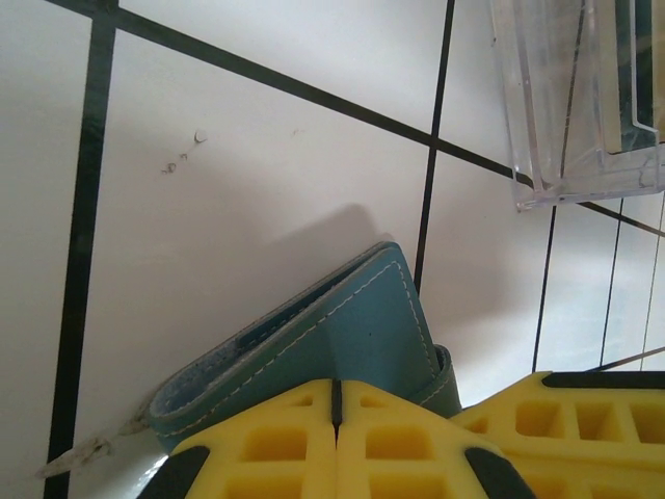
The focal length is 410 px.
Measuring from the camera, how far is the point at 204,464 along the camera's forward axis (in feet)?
0.194

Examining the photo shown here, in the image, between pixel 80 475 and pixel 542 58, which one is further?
pixel 542 58

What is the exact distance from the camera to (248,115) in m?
0.095

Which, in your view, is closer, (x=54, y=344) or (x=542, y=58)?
(x=54, y=344)

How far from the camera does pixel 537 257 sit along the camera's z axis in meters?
0.195

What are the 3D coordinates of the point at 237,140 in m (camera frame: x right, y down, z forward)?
(-0.021, -0.025, 0.094)

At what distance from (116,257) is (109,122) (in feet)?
0.085

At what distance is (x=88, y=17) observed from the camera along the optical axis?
0.074m

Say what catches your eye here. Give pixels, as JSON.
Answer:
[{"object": "clear plastic card holder", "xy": [561, 104]}]

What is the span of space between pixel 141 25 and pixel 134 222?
0.038m

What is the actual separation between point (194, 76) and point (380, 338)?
75 millimetres

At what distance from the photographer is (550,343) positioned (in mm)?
214

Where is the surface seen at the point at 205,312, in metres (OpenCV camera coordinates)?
(-0.028, 0.014, 0.093)

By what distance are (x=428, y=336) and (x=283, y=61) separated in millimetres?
84

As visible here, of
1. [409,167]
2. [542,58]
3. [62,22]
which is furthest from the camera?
[542,58]

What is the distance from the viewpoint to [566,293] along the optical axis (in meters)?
0.222

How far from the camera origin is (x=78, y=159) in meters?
0.075

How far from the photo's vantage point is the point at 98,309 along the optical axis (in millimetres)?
79
